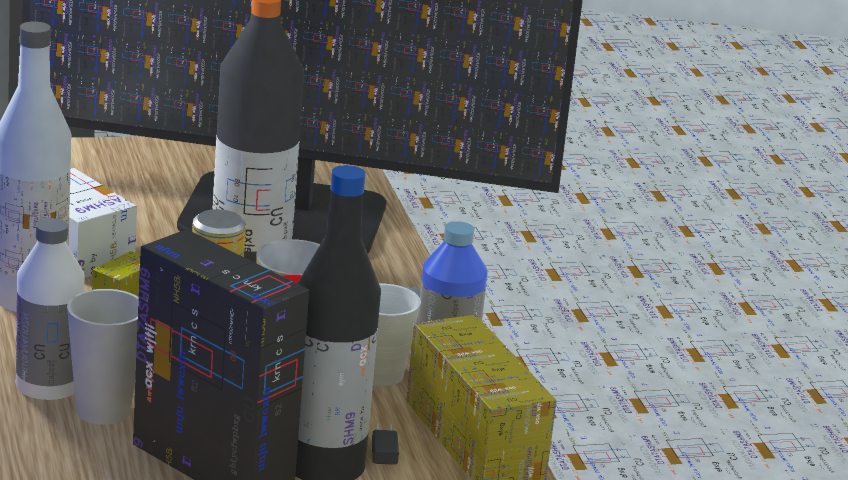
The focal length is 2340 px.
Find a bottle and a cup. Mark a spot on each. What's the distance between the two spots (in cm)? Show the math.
Bottle: pixel (46, 314), depth ≈ 221.9 cm
Cup: pixel (103, 353), depth ≈ 218.5 cm
Difference in the image plane ≈ 6.9 cm
Depth difference = 221.9 - 218.5 = 3.4 cm
Straight-line distance = √(difference in the image plane² + depth difference²) = √(6.9² + 3.4²) = 7.7 cm
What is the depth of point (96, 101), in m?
2.640
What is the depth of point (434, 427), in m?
2.260
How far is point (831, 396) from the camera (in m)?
4.132
